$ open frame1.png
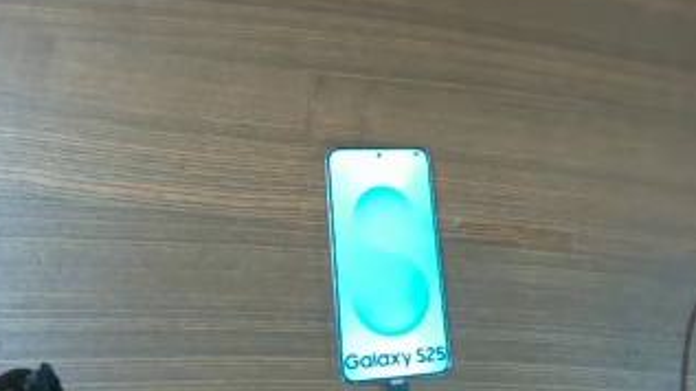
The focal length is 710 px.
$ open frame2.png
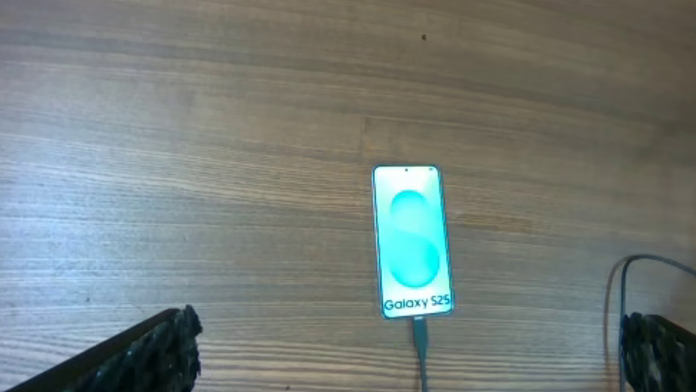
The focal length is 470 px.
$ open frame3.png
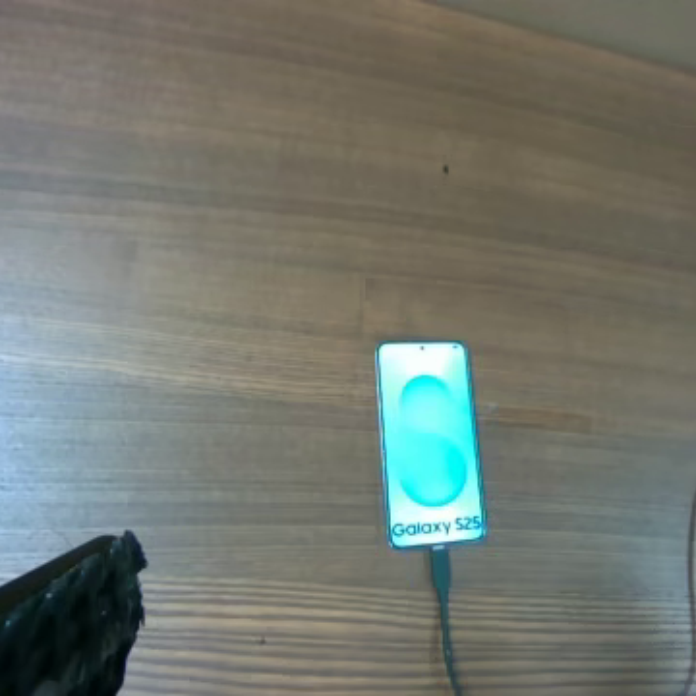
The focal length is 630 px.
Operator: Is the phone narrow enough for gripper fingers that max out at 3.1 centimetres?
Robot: no
